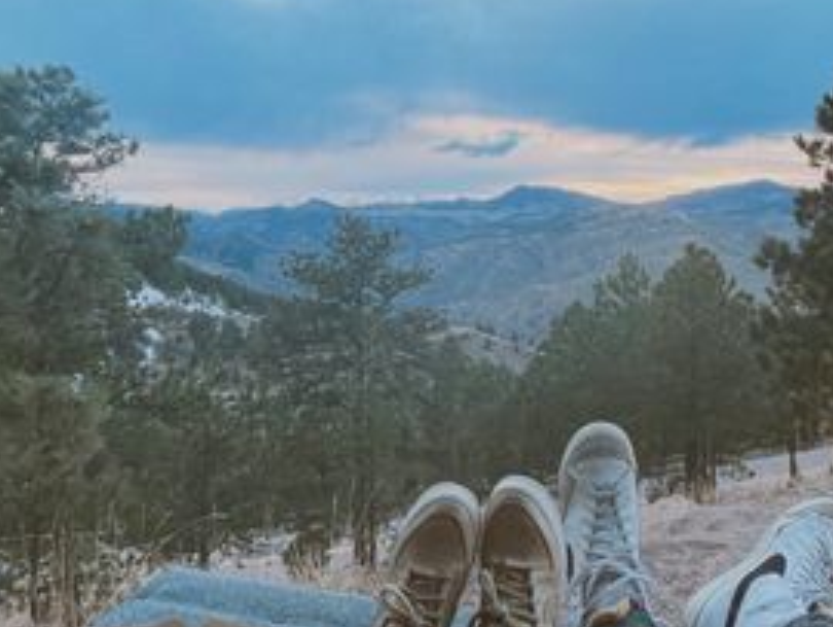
quick check: the brown leather sneaker at (424, 585) or the white sneaker at (603, 520) closer to cam?
brown leather sneaker

